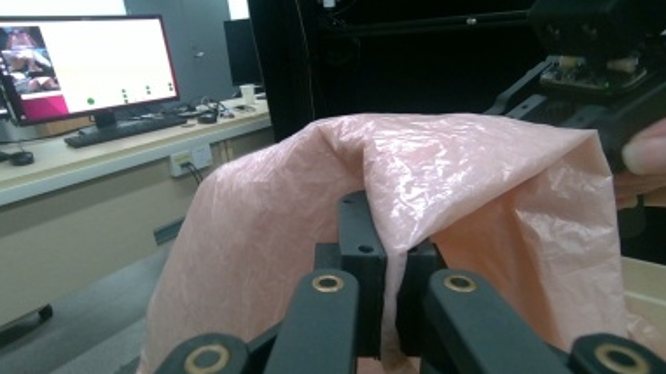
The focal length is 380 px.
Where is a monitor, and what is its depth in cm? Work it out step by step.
Pixel: (83, 65)
Edges: (78, 17), (79, 116)
Apparent size = √((79 - 78)² + (116 - 17)²) = 99 px
Physical size ≈ 35.8 cm
Distance from the camera = focal length × physical size / apparent size = 380 × 35.8 / 99 = 137.4 cm
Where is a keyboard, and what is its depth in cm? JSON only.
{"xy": [123, 130], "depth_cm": 146.6}
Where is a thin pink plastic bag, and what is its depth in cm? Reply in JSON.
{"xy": [493, 184], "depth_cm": 9.5}
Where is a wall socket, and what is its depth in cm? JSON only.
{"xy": [196, 156], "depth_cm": 145.3}
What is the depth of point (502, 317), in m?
0.063
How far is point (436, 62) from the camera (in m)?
1.234
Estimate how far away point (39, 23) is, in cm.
128.7
